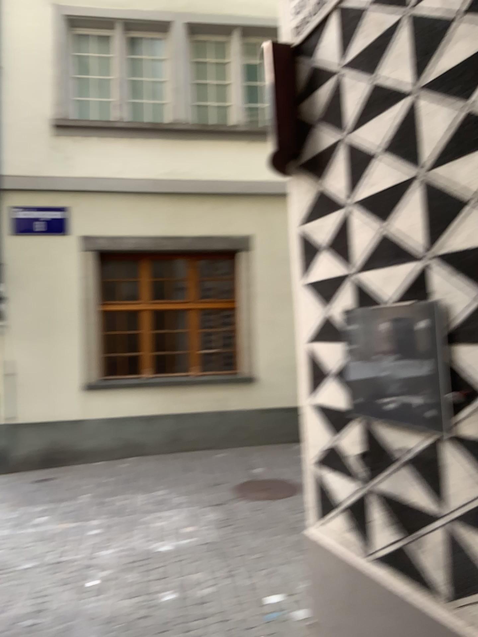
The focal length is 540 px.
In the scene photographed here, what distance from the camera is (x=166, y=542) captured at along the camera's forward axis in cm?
434

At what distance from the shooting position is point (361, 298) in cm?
197

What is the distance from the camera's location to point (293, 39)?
2.39 meters

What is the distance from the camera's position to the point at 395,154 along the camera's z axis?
69.4 inches

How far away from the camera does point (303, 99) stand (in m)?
2.34

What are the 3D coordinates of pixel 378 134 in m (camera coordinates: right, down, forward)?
(0.48, -0.63, 1.85)

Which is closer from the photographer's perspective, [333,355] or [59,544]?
[333,355]

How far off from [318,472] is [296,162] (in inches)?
53.3

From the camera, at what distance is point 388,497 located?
1.83 meters

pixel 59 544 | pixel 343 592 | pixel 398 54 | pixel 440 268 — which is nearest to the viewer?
pixel 440 268

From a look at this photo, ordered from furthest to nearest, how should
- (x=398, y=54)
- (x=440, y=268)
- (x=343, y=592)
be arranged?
(x=343, y=592) > (x=398, y=54) > (x=440, y=268)

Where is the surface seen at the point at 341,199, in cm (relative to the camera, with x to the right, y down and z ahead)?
(39, -45, 207)

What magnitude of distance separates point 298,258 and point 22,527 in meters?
3.99

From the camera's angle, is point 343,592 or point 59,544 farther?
point 59,544

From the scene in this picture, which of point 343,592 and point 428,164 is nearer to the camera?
point 428,164

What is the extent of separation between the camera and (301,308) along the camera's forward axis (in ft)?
7.95

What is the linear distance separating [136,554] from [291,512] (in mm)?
1463

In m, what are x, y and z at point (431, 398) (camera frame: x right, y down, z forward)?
(0.58, 0.25, 1.63)

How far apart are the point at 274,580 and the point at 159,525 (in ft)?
5.05

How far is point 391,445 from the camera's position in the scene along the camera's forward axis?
182 centimetres

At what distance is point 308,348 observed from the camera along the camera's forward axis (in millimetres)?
2297

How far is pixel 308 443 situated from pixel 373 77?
1.44 m

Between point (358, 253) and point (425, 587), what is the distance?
1.13 meters
